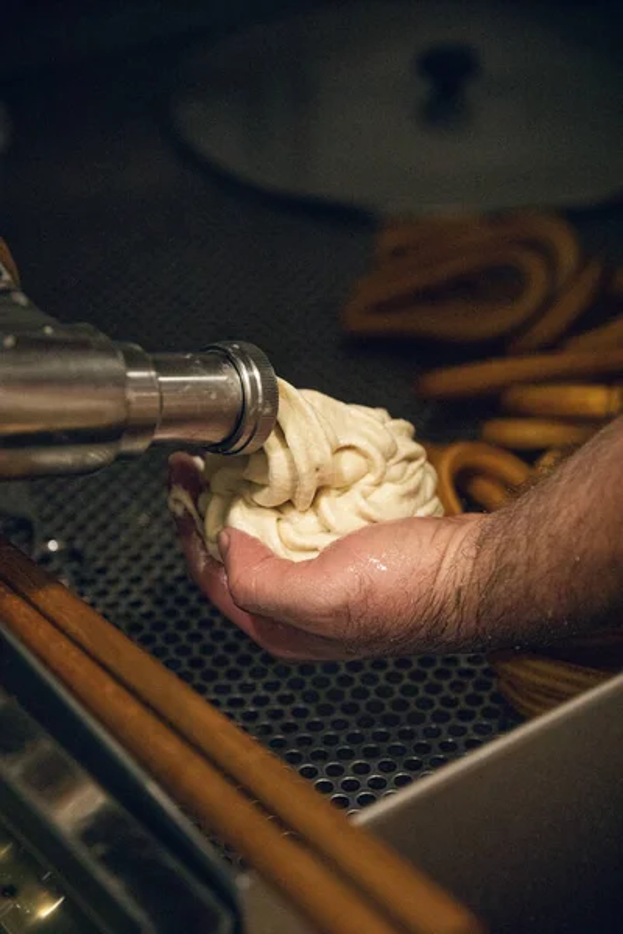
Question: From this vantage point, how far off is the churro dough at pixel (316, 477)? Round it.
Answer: 63 centimetres.

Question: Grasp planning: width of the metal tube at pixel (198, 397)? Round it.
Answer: 4 centimetres.

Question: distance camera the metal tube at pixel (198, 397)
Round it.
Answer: 56 centimetres.

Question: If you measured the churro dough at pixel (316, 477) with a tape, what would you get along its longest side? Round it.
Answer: 12 centimetres.

